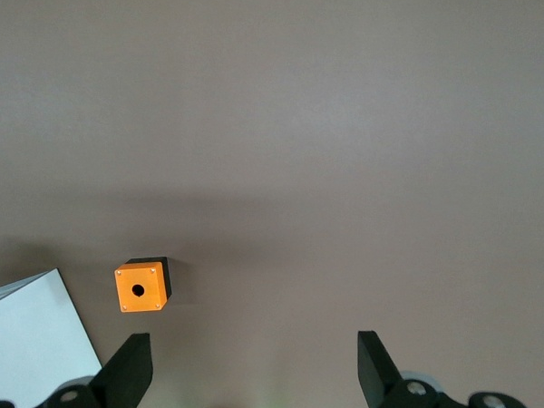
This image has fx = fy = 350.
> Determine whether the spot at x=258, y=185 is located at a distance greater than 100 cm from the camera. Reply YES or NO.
NO
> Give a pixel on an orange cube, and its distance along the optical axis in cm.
x=144, y=285, 60.1 cm
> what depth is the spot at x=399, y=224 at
63.3 cm
